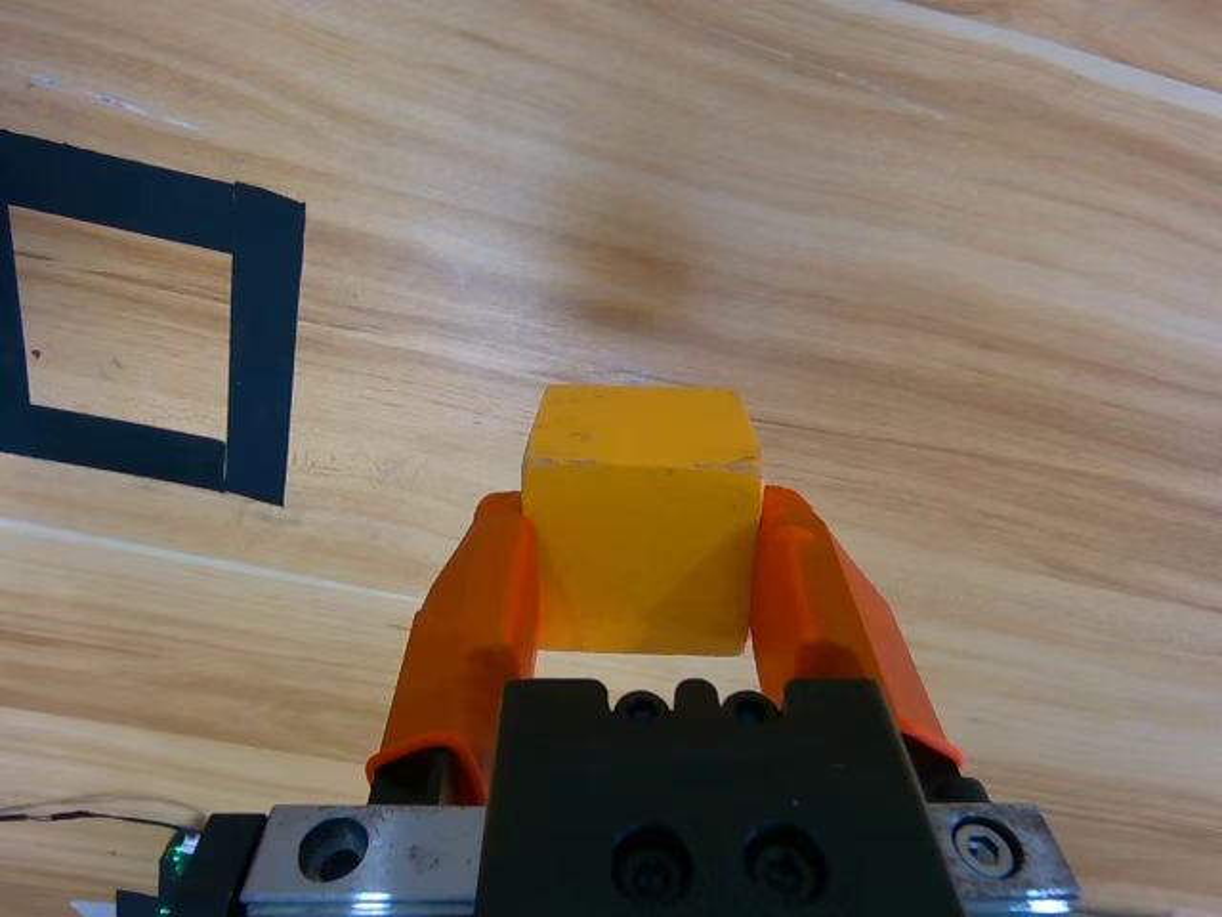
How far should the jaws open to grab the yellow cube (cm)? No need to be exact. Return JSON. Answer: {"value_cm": 4}
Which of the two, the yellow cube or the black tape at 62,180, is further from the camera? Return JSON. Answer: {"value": "black tape"}
